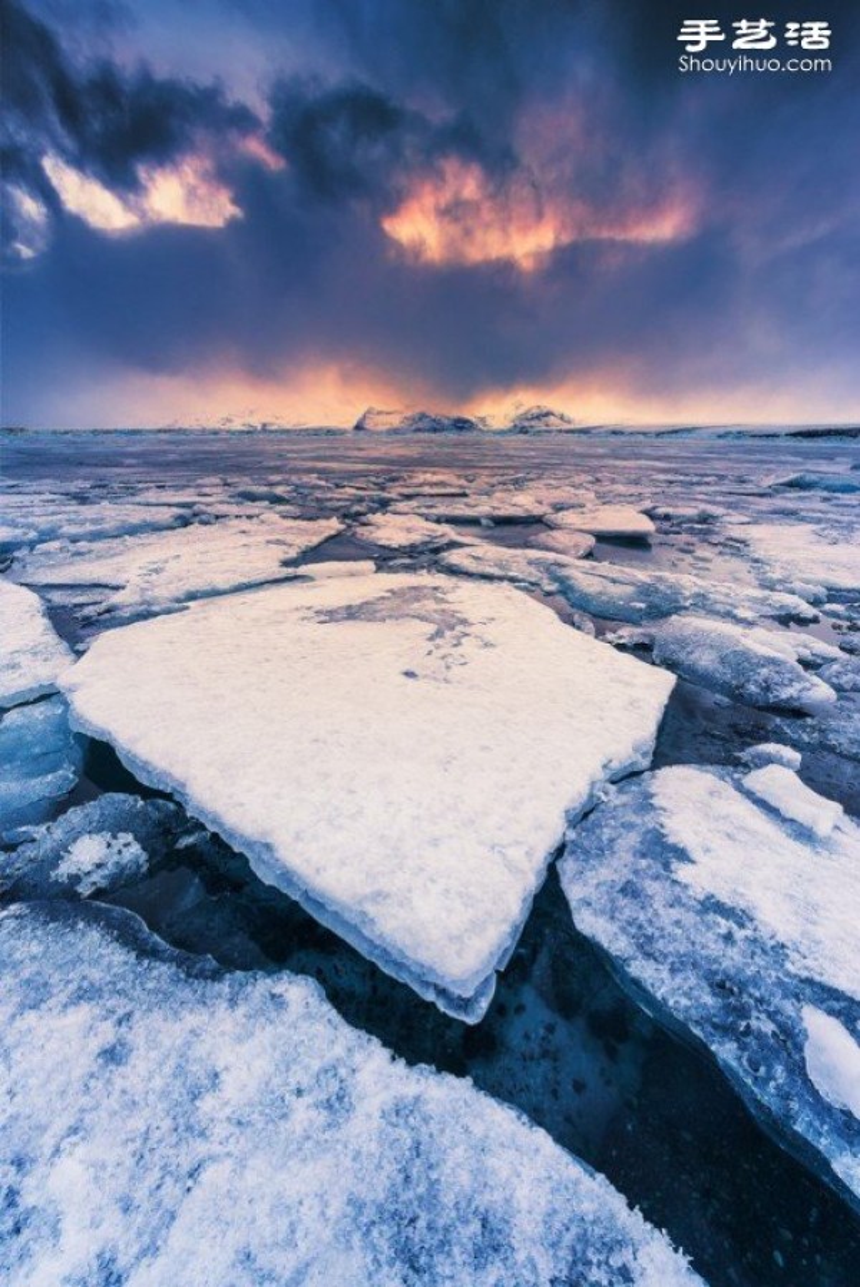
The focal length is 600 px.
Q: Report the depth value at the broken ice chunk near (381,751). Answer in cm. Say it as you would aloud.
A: one hundred fifty-two centimetres
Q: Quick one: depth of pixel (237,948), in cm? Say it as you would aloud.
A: one hundred eighteen centimetres
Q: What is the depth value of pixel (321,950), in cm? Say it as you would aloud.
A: one hundred nineteen centimetres
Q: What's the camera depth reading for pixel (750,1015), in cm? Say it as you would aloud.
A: one hundred five centimetres
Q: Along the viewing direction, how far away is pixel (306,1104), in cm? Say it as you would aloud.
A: ninety-five centimetres
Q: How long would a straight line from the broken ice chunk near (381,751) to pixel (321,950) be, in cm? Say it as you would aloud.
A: forty-eight centimetres
